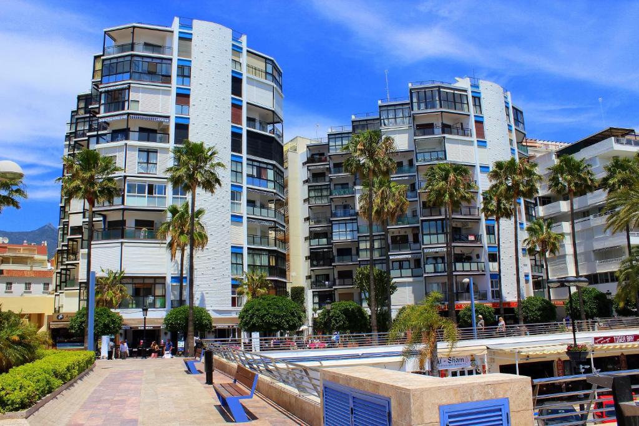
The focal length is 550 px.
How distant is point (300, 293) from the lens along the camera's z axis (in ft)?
224

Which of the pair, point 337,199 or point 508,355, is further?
point 337,199

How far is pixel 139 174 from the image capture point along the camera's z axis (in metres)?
49.9

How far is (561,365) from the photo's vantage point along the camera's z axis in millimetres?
33094

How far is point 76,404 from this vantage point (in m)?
14.7

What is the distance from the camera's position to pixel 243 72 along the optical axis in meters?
57.7

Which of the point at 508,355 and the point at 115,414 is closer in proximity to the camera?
the point at 115,414

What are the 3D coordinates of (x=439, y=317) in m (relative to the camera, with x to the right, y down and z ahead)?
(5.75, 5.02, 26.39)

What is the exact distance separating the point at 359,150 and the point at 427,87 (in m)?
18.4

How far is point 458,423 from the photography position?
18.5 ft

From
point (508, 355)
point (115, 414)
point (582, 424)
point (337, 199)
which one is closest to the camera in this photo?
point (582, 424)

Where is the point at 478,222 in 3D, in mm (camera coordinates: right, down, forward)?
(16732, 982, 57844)

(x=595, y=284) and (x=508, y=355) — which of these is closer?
(x=508, y=355)

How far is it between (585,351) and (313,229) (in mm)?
47504

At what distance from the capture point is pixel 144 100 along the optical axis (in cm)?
5231

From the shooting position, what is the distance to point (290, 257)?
7194 centimetres

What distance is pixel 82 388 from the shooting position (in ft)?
59.8

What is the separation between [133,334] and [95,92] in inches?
1147

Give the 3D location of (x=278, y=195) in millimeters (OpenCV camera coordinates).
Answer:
(-4437, -1868, 58938)

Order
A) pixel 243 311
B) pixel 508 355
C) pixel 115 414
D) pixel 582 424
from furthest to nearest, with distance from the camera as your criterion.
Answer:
pixel 243 311
pixel 508 355
pixel 115 414
pixel 582 424

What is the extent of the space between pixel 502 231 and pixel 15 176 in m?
53.5

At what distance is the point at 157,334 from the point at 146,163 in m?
15.6

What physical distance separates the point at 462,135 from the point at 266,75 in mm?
22522
